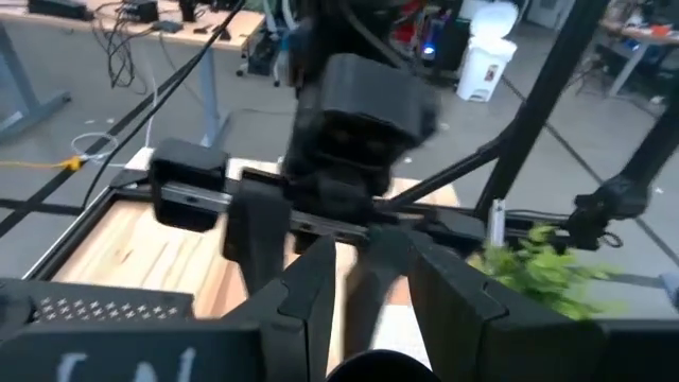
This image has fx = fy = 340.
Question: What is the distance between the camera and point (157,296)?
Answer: 37.4 centimetres

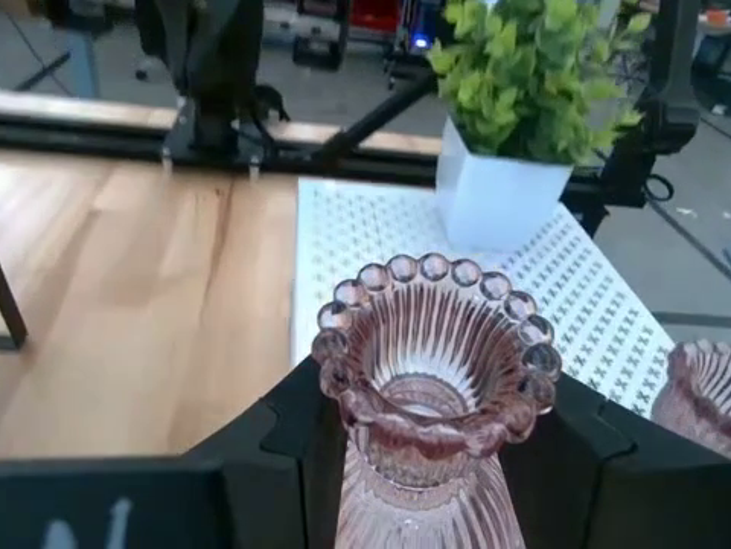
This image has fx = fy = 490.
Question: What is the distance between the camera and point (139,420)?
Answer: 34.9 centimetres

